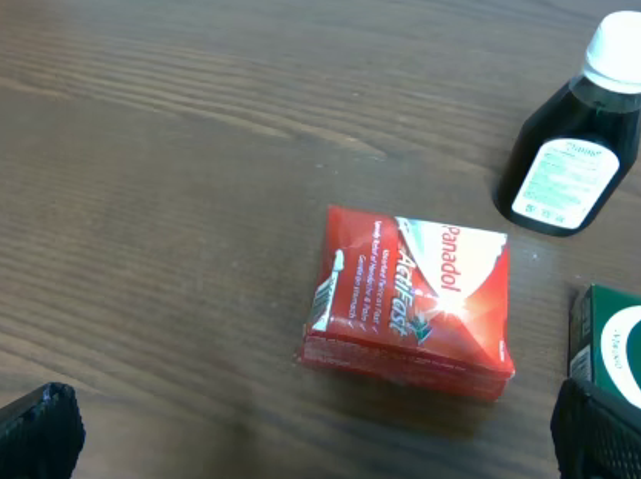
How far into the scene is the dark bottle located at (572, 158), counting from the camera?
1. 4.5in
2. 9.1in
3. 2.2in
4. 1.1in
2
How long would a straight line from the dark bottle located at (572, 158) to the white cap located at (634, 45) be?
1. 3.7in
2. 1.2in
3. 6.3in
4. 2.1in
4
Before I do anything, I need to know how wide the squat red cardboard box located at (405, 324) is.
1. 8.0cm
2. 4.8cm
1
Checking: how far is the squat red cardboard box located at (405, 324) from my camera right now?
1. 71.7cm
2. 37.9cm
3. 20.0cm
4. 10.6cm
3
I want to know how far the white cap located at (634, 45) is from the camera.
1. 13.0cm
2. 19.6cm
2
